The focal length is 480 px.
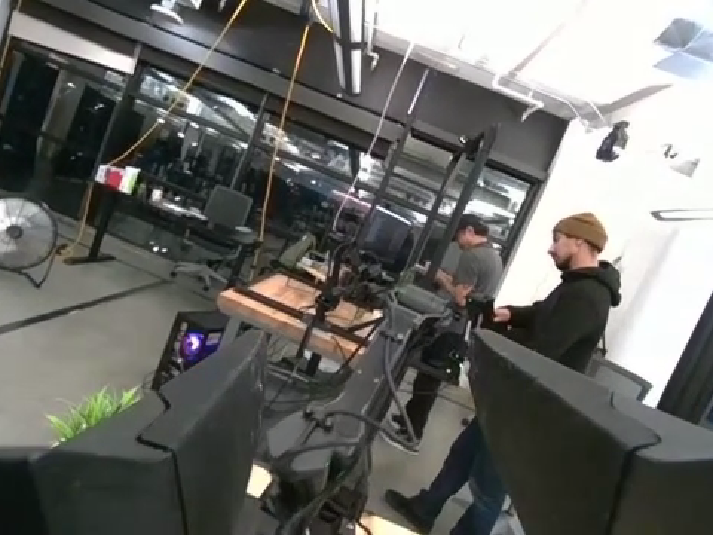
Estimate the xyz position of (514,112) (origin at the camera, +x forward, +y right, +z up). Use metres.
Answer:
(4.427, 1.415, 1.399)

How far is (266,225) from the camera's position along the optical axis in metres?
4.585

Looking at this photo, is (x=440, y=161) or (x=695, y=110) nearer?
(x=695, y=110)

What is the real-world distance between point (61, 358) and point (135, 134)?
2.623 m

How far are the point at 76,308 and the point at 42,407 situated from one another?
1.393 metres

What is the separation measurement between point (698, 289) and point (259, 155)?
3645 mm

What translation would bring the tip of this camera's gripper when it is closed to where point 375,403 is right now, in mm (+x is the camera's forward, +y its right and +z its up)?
(518, 20, -157)

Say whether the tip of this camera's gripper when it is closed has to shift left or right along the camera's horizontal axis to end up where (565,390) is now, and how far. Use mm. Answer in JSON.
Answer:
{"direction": "right", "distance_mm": 29}

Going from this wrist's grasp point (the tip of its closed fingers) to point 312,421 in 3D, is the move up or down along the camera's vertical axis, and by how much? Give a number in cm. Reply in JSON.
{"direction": "down", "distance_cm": 16.6}

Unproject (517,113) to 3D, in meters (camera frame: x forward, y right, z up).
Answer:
(4.427, 1.441, 1.385)

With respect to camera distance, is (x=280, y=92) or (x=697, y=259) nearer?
(x=697, y=259)

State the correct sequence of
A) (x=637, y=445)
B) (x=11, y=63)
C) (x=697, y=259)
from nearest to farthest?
(x=637, y=445) → (x=697, y=259) → (x=11, y=63)

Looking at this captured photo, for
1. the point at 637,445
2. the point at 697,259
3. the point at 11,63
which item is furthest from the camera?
the point at 11,63

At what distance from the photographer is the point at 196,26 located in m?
4.414

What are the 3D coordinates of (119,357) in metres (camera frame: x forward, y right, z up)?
(2.947, -1.504, -0.569)

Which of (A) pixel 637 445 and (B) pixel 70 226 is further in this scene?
(B) pixel 70 226

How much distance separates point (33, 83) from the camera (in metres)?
4.415

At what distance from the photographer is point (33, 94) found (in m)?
4.425

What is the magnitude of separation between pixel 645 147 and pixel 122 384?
4.005 metres

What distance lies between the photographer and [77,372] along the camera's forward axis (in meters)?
2.597

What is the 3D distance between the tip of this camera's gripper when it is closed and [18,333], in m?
3.362

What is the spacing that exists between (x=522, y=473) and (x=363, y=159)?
14.980 ft

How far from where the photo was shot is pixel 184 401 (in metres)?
0.069

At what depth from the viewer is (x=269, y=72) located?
4462 millimetres

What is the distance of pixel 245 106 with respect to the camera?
14.793ft

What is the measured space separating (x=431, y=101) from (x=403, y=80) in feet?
1.076

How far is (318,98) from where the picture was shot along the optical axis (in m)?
4.476
